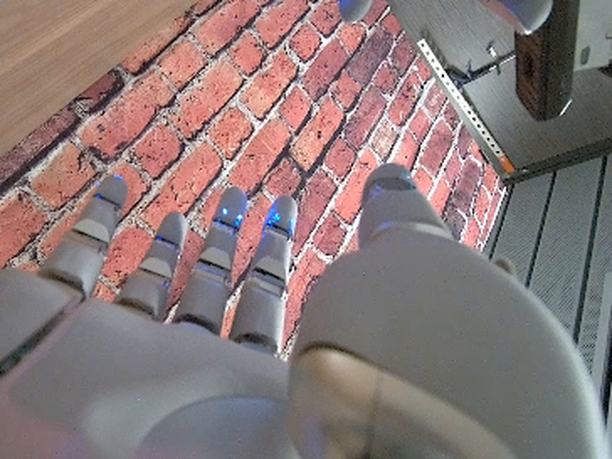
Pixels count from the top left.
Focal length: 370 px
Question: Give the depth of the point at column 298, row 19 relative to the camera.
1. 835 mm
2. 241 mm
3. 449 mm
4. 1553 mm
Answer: 1. 835 mm

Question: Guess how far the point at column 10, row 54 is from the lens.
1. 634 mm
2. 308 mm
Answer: 2. 308 mm

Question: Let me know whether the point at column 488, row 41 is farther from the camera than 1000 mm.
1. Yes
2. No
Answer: 1. Yes

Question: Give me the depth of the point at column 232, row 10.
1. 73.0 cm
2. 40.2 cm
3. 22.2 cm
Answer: 1. 73.0 cm

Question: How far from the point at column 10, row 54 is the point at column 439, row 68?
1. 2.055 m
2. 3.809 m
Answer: 1. 2.055 m

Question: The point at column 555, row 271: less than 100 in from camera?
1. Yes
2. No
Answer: 1. Yes

